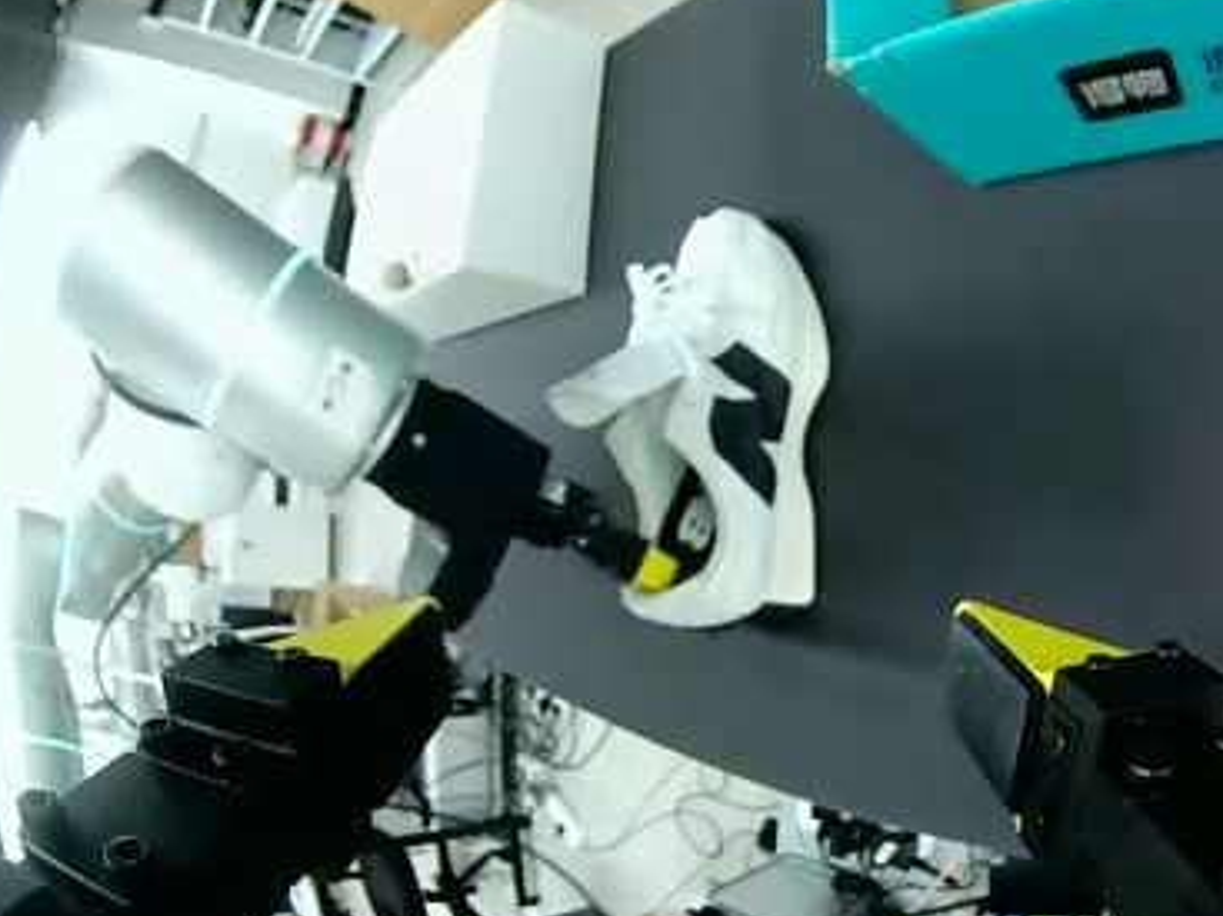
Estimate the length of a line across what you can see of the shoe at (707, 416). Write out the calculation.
True size ≈ 24.6 cm
Opposite edges: (652, 266), (777, 603)
Size in pixels = √((777 - 652)² + (603 - 266)²) = 359 px
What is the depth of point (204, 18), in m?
3.608
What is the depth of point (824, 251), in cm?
49.4
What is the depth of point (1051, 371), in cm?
36.4
